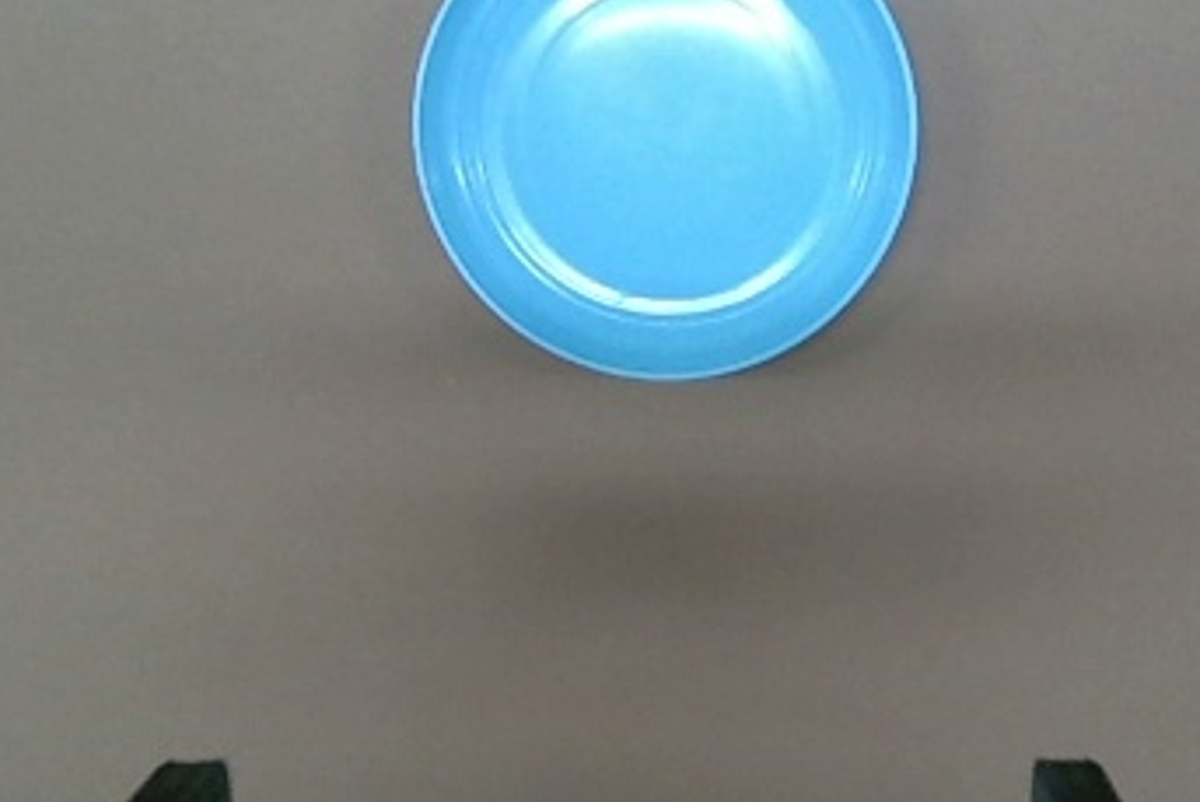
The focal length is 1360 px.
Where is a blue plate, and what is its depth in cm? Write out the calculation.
Pixel: (666, 113)
Endpoints: (414, 126), (914, 126)
Size in the image = 914 - 414 = 500 px
True size ≈ 19.6 cm
Distance from the camera = focal length * true size / size in the image = 1360 * 19.6 / 500 = 53.3 cm
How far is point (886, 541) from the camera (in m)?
0.578
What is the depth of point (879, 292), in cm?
56.1
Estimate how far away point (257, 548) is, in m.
0.586
